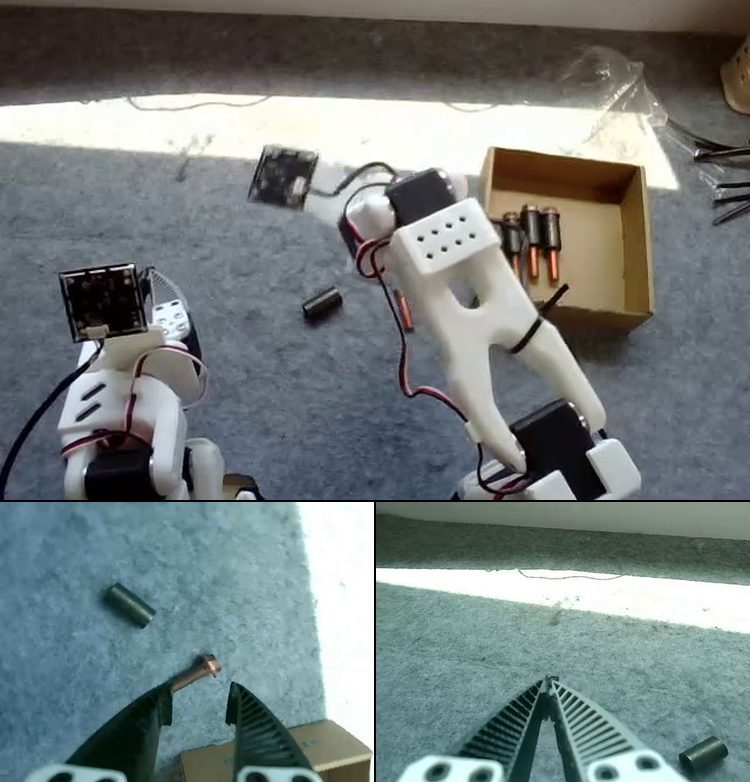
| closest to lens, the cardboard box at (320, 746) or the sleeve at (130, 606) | The sleeve. |
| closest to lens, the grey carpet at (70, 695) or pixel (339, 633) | The grey carpet at (70, 695). |
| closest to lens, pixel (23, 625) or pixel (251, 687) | Pixel (23, 625). |
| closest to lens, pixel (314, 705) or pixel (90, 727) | Pixel (90, 727). |
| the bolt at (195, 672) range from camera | 8.3 in. |
